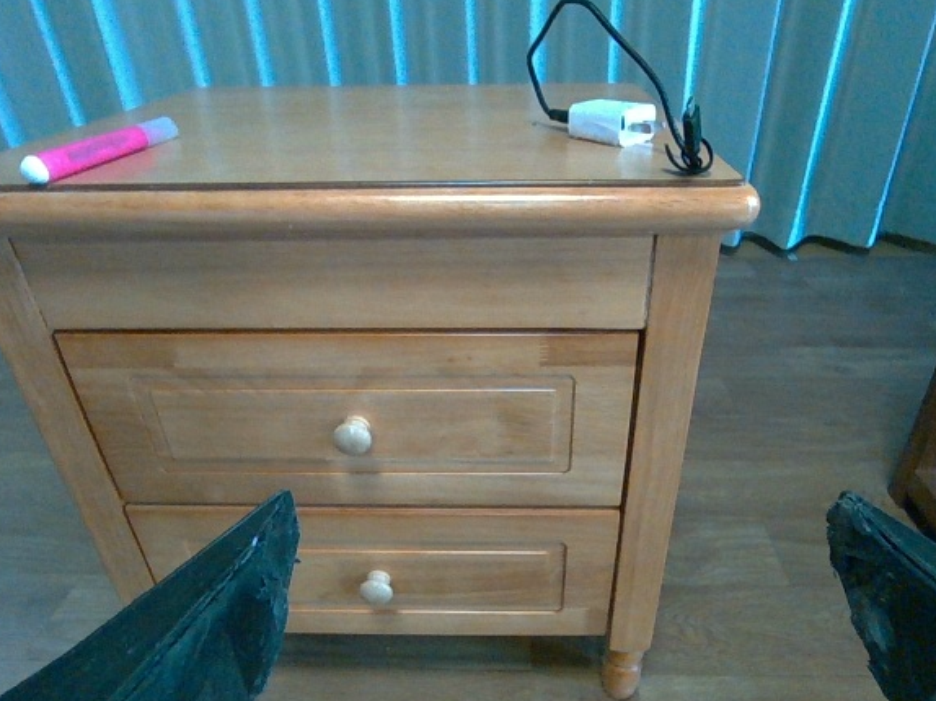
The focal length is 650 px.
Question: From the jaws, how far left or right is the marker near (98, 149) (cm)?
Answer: Left by 25.3 centimetres

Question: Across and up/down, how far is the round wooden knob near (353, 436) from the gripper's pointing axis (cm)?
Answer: Left by 10.4 centimetres and down by 18.4 centimetres

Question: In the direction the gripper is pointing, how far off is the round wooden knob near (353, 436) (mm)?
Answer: About 266 millimetres

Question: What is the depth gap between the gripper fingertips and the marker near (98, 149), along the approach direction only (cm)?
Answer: About 32.8 centimetres

